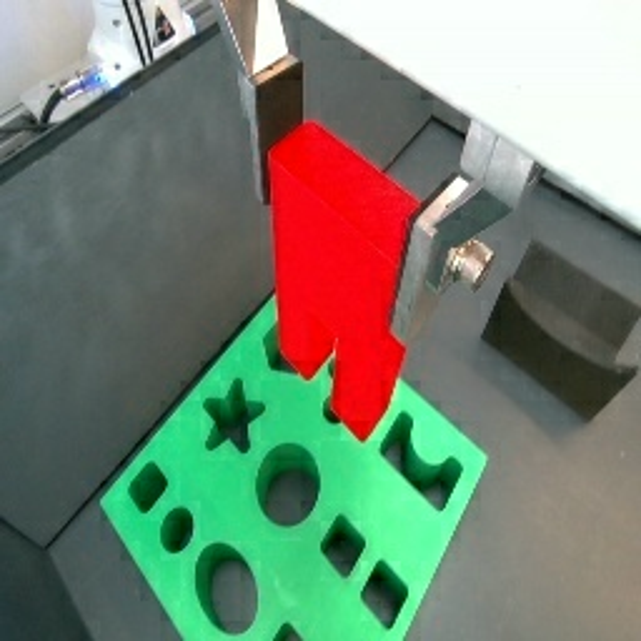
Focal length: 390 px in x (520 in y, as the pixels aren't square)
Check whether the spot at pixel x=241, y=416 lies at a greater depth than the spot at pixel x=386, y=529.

Yes

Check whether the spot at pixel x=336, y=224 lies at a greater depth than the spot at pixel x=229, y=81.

No

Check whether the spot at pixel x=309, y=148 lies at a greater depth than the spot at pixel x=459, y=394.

No

